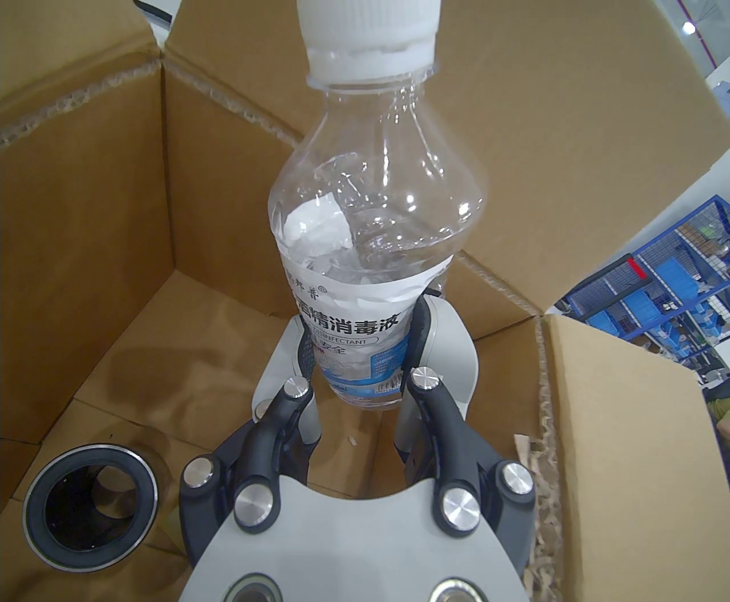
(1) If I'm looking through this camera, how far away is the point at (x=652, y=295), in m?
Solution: 2.531 metres or so.
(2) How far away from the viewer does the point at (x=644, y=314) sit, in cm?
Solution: Around 252.1 centimetres.
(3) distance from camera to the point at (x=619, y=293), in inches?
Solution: I'd say 106.6 inches.
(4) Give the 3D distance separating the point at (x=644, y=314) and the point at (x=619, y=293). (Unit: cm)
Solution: approx 29.6 centimetres
